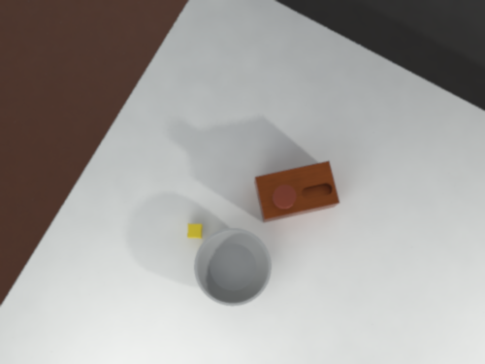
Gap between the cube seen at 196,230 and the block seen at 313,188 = 4.3 inches
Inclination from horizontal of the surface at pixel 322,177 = 0°
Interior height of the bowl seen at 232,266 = 1.8 inches
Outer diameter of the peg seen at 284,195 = 1.5 inches
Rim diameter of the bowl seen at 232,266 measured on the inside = 4.9 inches
